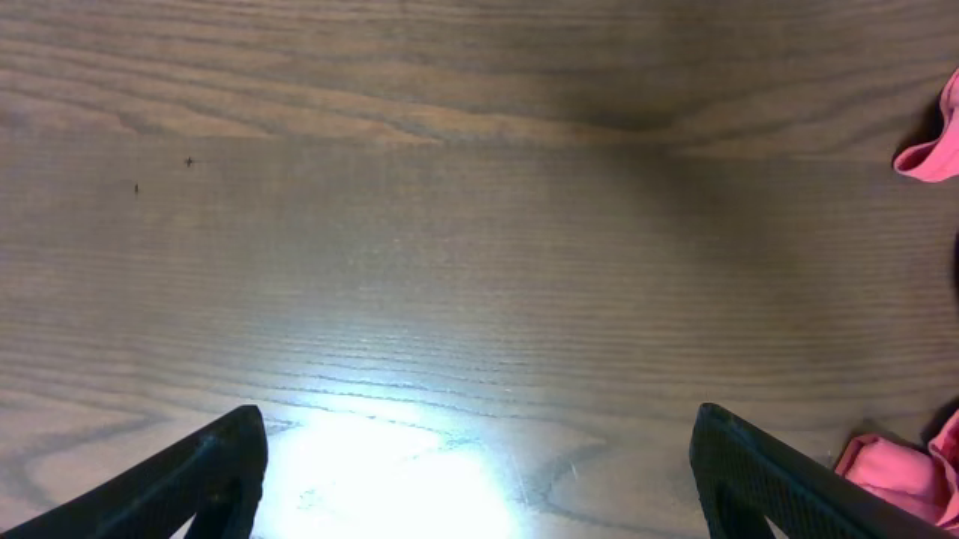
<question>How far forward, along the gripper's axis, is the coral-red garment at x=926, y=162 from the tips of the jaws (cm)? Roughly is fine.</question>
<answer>21 cm.</answer>
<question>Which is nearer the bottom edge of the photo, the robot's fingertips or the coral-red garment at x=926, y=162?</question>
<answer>The robot's fingertips.</answer>
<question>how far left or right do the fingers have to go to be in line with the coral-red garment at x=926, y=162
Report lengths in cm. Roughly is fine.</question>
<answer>26 cm right.</answer>
